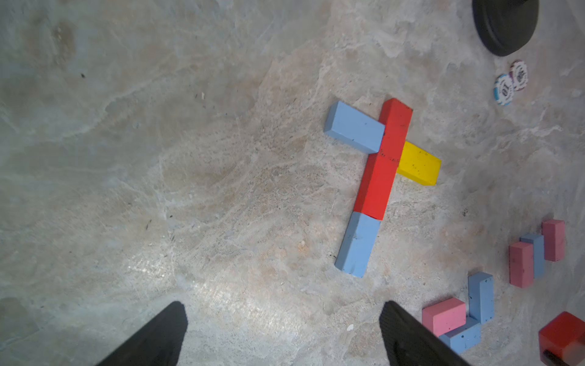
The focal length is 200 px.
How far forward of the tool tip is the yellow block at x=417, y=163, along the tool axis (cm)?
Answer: 15.2
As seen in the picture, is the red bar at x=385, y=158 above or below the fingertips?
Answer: above
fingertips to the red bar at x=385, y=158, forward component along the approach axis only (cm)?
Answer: 14.2
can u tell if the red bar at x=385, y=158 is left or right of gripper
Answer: right
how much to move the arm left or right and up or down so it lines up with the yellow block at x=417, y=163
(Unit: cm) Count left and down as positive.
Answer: -14.9, -1.2
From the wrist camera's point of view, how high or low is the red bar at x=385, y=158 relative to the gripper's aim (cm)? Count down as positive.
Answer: -2.1
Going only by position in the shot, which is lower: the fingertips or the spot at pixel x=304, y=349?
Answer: the spot at pixel x=304, y=349
